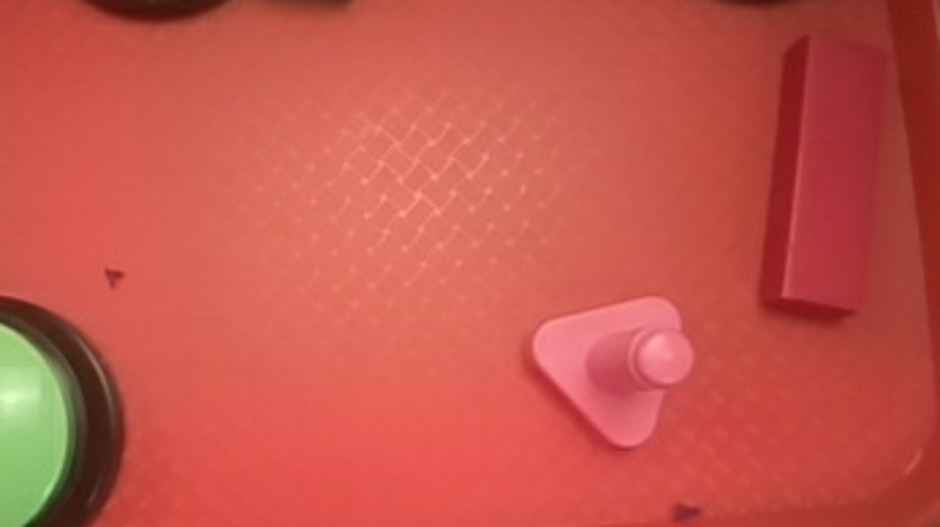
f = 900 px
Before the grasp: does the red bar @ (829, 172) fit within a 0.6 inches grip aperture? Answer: No.
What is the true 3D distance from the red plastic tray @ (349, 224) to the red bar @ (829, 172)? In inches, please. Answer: About 6.2 inches.
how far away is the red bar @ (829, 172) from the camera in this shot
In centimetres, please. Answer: About 28.7 centimetres.
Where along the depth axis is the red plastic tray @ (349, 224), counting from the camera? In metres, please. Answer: About 0.299 metres.
